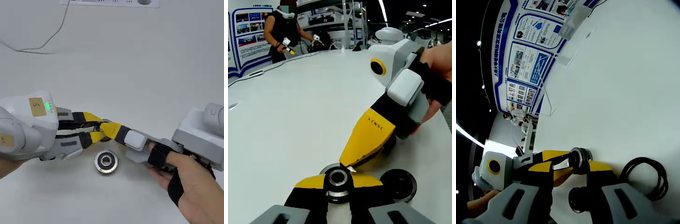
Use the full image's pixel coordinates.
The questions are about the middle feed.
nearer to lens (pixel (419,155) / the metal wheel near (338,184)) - The metal wheel near (338,184)
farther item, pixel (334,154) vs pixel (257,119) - Pixel (257,119)
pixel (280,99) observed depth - 35 cm
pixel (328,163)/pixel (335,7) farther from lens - Pixel (335,7)
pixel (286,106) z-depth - 30 cm
